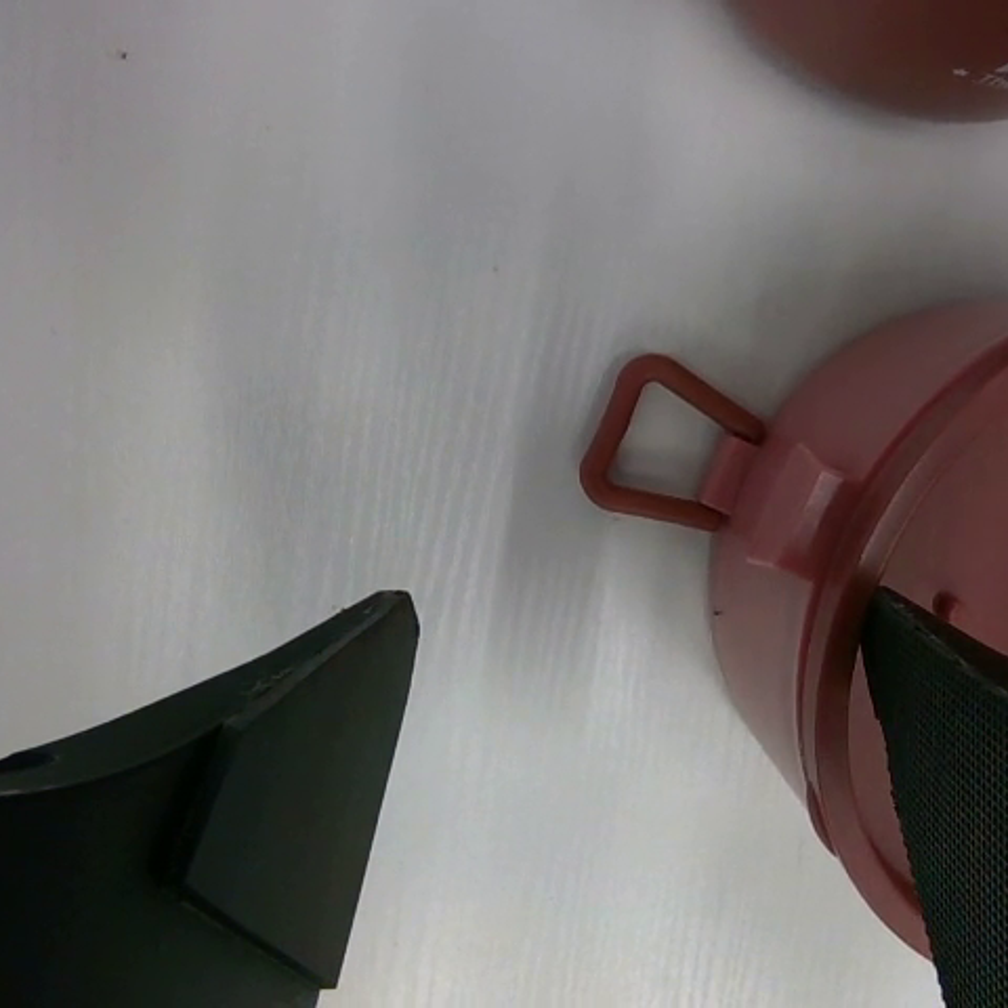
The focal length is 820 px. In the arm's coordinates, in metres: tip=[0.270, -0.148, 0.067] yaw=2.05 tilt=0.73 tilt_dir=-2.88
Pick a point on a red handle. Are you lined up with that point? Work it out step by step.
Red handle: at (620, 498)
Going straight down, the gripper lands at: (590, 546)
Gap right in the picture ≈ 0.007 m
Gap up in the picture ≈ 0.013 m
Picture right, in the arm's axes = (cos(yaw), sin(yaw)) = (cos(2.05), sin(2.05)) = (-0.461, 0.887)
Picture up, in the arm's axes = (-sin(yaw), cos(yaw)) = (-0.887, -0.461)
Move = gap right · picture right + gap up · picture up = 0.007 · (-0.461, 0.887) + 0.013 · (-0.887, -0.461) = (-0.015, 0.000) m
New position = tip + move = (0.270, -0.148) + (-0.015, 0.000) = (0.255, -0.148) m
Length of the move = √((-0.015)² + 0.000²) = 0.015 m
Lined up (within 0.02 m)? 0.015 < 0.02, so yes
